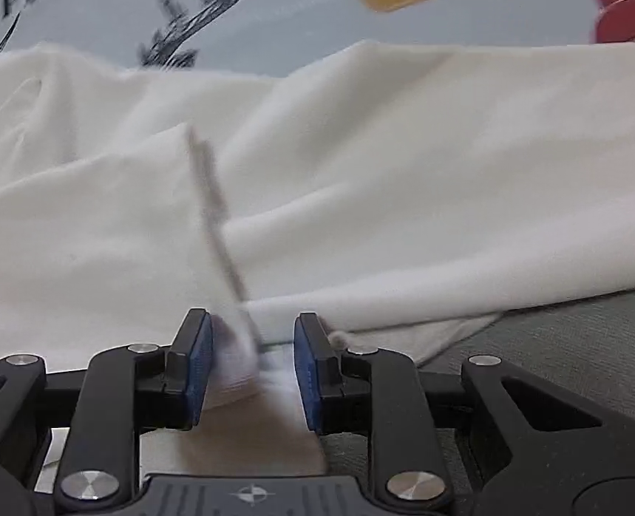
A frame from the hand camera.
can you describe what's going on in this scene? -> a black gripper with blue pads on its fingertips is held open over some soft white fabric. the fabric is folded and a bit wrinkled, with a dark grey textured surface showing at the lower right. behind it there's a pale surface with some dark and coloured markings.
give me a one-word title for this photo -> fabric
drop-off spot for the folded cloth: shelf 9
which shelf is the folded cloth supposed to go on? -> shelf 9
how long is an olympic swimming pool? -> an olympic swimming pool is 50 metres long.
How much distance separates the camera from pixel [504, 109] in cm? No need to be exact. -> 22 centimeters
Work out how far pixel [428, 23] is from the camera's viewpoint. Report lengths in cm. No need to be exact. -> 24 centimeters
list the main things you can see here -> white fabric, black gripper, grey textured surface, pale patterned surface
